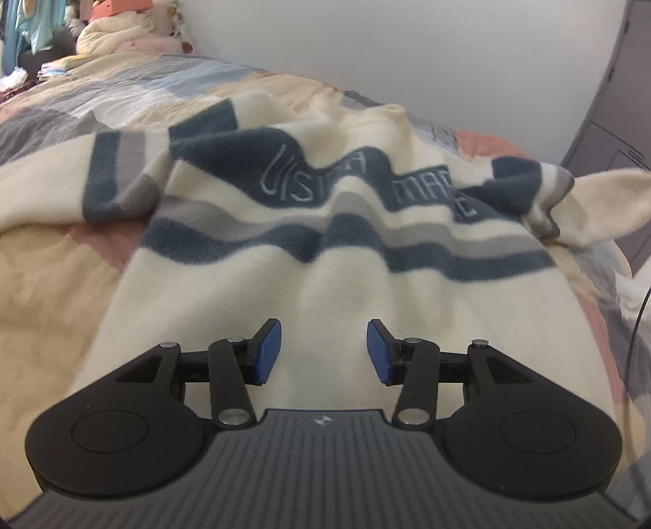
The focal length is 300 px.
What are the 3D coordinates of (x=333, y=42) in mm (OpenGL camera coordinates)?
(44, 1123, -1319)

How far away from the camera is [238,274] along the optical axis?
17.8cm

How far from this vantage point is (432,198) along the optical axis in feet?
1.057

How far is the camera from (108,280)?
0.176 metres

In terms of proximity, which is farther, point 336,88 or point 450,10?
point 450,10

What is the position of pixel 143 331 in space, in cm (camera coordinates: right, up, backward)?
(-9.9, -4.1, -14.1)

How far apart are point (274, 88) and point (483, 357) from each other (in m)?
0.639

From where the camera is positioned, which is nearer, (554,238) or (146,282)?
(146,282)

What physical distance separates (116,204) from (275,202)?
0.446 feet

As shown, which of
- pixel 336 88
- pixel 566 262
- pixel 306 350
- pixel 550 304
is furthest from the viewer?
pixel 336 88

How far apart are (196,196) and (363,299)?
15.5cm

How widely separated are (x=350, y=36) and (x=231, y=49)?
0.696 metres

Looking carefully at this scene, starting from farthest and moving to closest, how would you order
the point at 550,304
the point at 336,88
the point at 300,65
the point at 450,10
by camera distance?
1. the point at 300,65
2. the point at 450,10
3. the point at 336,88
4. the point at 550,304

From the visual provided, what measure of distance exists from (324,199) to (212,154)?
10.8cm

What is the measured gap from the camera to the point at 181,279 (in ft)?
0.598

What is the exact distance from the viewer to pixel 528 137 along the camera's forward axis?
4.491 ft

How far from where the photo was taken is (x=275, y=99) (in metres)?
0.350

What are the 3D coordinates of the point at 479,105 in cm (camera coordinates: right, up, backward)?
(83.7, 82.0, -135.2)

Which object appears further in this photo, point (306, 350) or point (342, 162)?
point (342, 162)

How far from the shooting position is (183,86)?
1.605 ft

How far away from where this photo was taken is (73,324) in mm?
140

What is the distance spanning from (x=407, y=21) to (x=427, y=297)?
1.579 meters

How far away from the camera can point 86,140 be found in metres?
0.250
